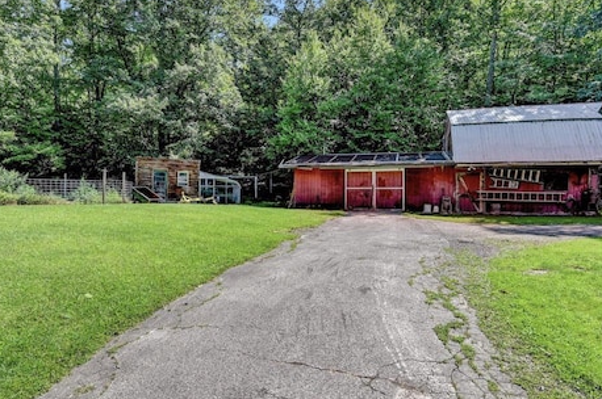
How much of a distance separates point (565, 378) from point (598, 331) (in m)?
1.11

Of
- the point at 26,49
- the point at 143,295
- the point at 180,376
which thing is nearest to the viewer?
the point at 180,376

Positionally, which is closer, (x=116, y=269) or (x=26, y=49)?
(x=116, y=269)

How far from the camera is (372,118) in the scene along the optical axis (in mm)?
22758

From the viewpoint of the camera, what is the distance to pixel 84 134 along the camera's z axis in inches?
943

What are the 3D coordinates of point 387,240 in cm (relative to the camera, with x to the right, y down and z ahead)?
(199, 96, 861)

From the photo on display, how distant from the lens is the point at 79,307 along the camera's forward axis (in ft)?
13.6

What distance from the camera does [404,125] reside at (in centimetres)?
2299

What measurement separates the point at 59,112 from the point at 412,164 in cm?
2204

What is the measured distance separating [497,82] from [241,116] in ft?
53.9

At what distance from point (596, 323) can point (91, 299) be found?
555cm

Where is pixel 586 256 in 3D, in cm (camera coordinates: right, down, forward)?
(499, 100, 659)

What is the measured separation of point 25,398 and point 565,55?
87.5 ft

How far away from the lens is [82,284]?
475 centimetres

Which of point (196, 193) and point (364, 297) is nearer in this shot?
point (364, 297)

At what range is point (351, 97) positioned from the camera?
74.9ft

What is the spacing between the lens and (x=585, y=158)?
1565cm

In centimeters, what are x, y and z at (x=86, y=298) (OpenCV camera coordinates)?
(-261, 120, 439)

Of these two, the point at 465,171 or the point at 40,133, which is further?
the point at 40,133

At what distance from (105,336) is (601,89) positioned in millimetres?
25277

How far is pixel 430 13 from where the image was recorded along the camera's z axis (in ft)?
88.2

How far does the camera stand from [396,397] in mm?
2697

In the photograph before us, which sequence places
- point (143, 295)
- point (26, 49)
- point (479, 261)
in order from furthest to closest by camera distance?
point (26, 49) → point (479, 261) → point (143, 295)
